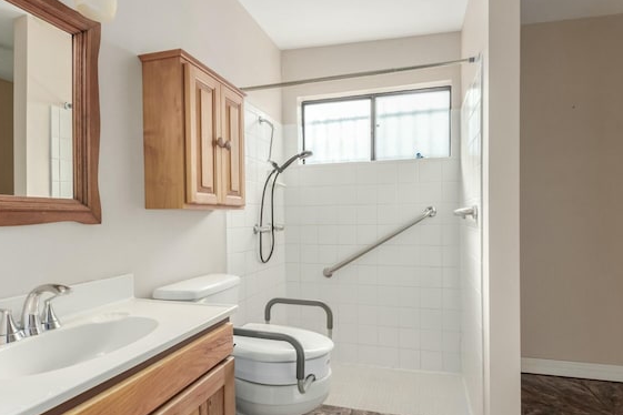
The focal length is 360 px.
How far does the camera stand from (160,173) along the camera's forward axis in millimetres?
1474

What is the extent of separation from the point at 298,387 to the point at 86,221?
99 centimetres

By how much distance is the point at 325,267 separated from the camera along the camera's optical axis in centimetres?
283

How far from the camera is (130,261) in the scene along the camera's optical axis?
1422 mm

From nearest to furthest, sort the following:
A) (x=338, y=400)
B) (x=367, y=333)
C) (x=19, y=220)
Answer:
(x=19, y=220), (x=338, y=400), (x=367, y=333)

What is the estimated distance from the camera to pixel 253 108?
2.43 metres

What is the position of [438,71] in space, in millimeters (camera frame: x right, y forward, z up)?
(952, 2687, 1019)

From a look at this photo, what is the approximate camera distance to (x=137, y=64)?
58.6 inches

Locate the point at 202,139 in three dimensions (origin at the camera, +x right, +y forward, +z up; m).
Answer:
(-0.46, 1.54, 0.29)

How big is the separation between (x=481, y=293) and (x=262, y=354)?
111 cm

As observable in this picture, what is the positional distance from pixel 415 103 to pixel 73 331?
2603 millimetres

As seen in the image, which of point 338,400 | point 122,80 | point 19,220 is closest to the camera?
point 19,220

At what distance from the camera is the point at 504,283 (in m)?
1.57

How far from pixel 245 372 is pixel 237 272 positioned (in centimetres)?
76

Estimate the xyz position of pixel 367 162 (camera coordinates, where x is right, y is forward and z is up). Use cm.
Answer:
(43, 276, 34)

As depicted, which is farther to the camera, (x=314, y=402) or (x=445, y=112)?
(x=445, y=112)

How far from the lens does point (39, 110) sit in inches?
44.6

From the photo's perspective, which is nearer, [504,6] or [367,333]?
[504,6]

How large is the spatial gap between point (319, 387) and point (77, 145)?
50.9 inches

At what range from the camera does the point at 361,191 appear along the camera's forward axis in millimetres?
2779

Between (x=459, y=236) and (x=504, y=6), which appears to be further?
(x=459, y=236)

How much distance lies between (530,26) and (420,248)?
1749 mm

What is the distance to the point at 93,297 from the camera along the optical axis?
124cm
